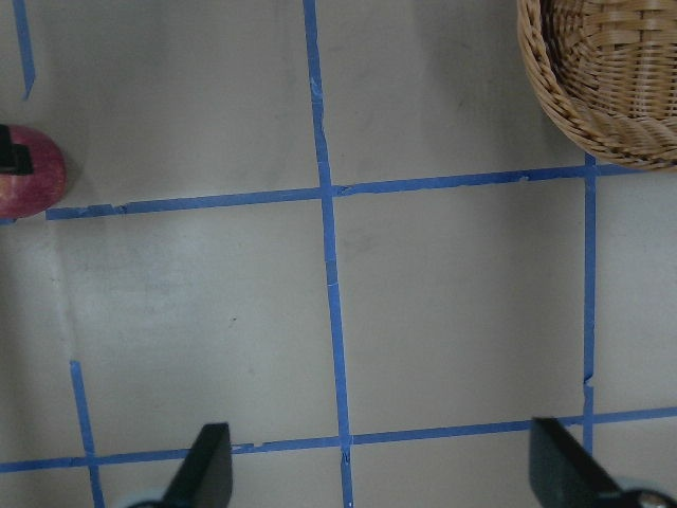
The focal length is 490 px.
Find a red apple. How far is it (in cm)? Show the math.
Position in the image: (26, 195)
Endpoints: (32, 129), (32, 214)
Apparent span = 214 - 129 = 85 px
Physical span ~ 6.9 cm
Distance = focal length * physical span / apparent span = 490 * 6.9 / 85 = 39.8 cm
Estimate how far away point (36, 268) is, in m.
0.444
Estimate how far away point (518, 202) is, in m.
0.441
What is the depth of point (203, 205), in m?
0.436
